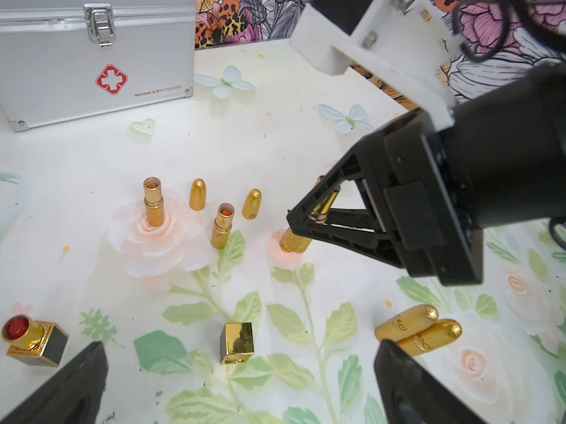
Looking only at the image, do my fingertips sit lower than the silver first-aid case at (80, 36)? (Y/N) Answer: Y
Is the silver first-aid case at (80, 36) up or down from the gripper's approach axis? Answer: up
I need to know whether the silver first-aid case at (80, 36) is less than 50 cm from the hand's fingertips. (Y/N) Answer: Y
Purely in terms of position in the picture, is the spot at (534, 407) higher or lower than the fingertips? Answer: lower
